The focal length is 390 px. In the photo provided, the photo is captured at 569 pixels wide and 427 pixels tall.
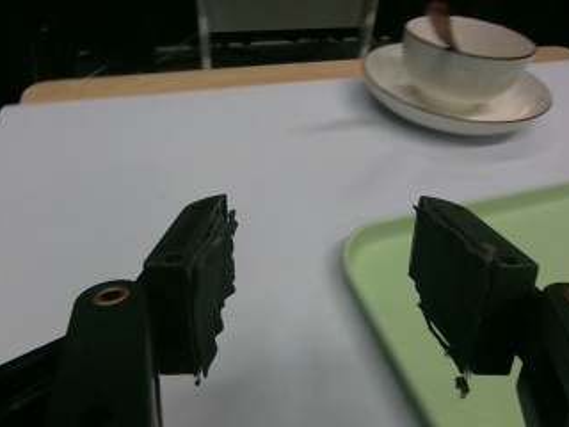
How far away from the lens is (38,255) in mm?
225

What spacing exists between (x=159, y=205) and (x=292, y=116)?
0.530ft

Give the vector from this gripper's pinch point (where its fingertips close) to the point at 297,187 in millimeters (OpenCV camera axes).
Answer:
(-1, -21, 176)

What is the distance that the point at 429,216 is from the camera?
0.10 meters

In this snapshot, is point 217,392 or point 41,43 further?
point 41,43

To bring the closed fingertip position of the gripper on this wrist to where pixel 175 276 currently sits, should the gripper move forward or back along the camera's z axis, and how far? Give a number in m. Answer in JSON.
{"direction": "back", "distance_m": 0.040}

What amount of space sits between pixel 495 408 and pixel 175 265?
0.575 ft

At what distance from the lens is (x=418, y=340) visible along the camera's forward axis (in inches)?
7.68

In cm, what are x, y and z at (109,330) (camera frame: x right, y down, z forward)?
(-2.8, 1.9, 6.1)

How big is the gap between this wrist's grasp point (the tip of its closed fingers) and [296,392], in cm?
10.3

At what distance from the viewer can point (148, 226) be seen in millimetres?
248

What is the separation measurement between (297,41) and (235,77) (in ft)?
6.39

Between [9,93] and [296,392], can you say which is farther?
[9,93]

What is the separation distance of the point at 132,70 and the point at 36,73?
0.47 metres

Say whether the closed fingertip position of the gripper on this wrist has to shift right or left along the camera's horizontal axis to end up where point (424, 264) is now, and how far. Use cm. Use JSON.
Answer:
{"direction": "right", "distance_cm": 2.5}

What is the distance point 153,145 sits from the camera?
31.6 centimetres

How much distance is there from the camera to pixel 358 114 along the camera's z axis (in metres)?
0.38

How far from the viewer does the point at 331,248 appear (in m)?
0.24

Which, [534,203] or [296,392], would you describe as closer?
[296,392]

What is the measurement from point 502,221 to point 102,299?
27.0 centimetres

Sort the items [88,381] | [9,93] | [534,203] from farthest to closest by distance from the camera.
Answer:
[9,93] → [534,203] → [88,381]

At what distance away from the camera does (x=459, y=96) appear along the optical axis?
1.125 ft

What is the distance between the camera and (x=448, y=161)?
0.33 m

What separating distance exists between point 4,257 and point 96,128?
0.471 ft

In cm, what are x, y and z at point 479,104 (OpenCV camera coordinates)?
(18.2, -10.3, 35.9)

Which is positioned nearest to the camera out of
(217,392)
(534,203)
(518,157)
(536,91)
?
(217,392)

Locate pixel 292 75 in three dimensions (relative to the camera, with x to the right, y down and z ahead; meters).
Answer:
(0.010, -0.172, 0.480)
